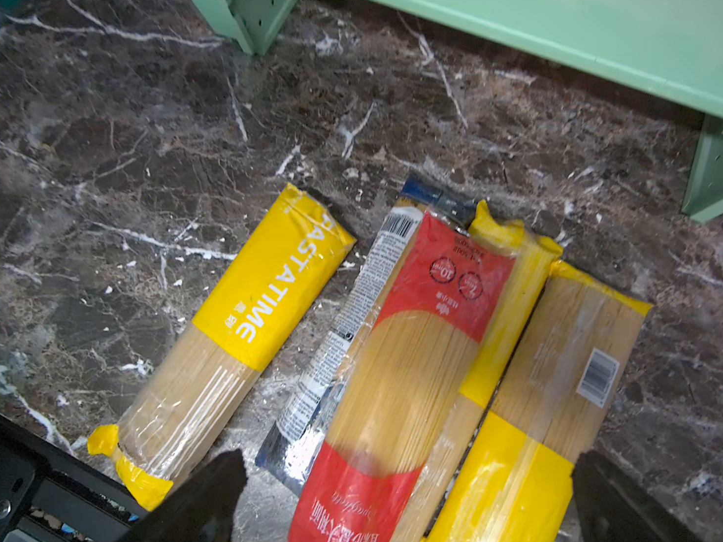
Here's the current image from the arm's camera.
Prompt: If the yellow-ended pack @ [166, 431] were nudged slightly leftward in the image, would it get farther sideways from the red-ended spaghetti pack @ [412, 360]?
(A) yes
(B) no
Response: A

Prompt: If a person has spotted the yellow-ended pack @ [166, 431], is looking rightward in the picture the right advice for finding the red-ended spaghetti pack @ [412, 360]?
(A) yes
(B) no
Response: A

Prompt: If the photo is trimmed a little at a time from the bottom, which of the white printed label @ [403, 220] or the red-ended spaghetti pack @ [412, 360] gets cut off first?
(A) the red-ended spaghetti pack
(B) the white printed label
Response: A

